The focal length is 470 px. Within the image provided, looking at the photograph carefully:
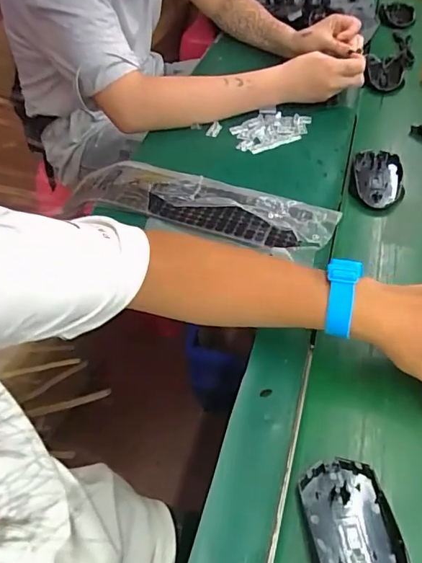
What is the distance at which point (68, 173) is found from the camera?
0.989m

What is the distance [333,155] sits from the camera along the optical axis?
639mm

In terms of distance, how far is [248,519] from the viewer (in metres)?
0.357

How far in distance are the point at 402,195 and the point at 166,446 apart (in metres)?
0.945

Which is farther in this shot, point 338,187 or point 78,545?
point 338,187

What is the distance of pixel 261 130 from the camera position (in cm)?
68.2

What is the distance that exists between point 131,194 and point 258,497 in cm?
37.4

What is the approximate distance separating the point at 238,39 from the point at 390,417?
782 mm

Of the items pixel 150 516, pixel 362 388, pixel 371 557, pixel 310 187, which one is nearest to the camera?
pixel 371 557

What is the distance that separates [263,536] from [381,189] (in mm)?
420

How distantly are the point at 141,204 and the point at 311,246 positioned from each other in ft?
0.699

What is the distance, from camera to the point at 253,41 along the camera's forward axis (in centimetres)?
87.2

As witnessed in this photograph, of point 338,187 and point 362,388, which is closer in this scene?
point 362,388

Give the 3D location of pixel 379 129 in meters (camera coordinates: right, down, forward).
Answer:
(0.257, -0.232, 0.691)

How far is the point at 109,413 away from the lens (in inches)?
50.93

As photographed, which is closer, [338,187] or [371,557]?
[371,557]

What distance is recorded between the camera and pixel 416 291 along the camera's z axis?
388mm

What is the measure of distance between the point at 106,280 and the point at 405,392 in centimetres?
27.8

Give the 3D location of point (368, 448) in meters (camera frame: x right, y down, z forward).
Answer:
(0.135, 0.141, 0.409)

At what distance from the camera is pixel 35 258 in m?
0.353

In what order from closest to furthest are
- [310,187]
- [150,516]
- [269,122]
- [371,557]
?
[371,557], [150,516], [310,187], [269,122]

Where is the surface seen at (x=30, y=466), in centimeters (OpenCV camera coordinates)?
(-14.2, 14.5, 38.8)

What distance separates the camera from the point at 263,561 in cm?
34.3
